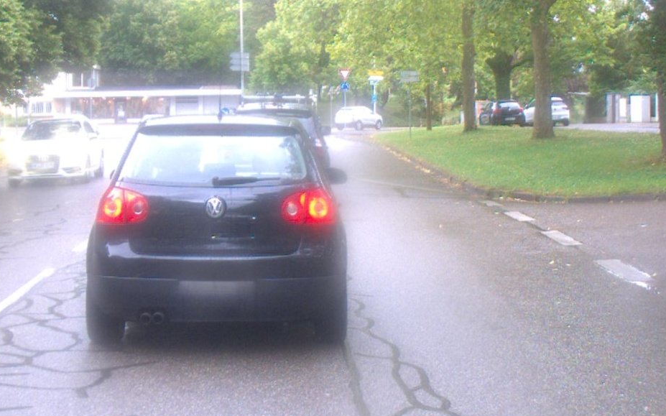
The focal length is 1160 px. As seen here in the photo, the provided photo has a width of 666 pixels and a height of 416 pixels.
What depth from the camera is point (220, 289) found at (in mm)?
7070

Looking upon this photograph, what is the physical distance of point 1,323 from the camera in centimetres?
852

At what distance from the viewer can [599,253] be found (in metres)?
12.8

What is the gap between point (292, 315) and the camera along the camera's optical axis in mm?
7124

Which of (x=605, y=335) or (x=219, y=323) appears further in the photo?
(x=605, y=335)

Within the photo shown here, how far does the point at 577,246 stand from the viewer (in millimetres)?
13470

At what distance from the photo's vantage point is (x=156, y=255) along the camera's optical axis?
7.10 metres

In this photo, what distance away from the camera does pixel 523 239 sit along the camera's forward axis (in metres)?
14.3

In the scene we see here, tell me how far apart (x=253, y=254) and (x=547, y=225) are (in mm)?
9273

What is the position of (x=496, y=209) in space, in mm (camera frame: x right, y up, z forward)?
(2608, -12, 18700)

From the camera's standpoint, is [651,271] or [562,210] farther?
[562,210]

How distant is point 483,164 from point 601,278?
55.8 feet

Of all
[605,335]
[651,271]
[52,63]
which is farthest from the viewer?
[52,63]

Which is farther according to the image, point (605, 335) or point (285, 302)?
point (605, 335)

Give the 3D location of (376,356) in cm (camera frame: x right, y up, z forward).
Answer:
(27, -88, 735)

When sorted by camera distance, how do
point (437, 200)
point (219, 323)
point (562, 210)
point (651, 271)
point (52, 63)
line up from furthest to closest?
point (52, 63)
point (437, 200)
point (562, 210)
point (651, 271)
point (219, 323)

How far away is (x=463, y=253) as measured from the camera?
12.8 metres

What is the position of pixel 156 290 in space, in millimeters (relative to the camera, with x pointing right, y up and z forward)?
(-1073, -477, 7105)

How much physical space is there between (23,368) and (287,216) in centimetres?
180

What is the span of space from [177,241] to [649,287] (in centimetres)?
495

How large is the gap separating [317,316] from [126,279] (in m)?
1.19

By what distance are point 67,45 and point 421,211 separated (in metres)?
45.6

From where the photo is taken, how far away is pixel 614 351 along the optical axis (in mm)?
7809
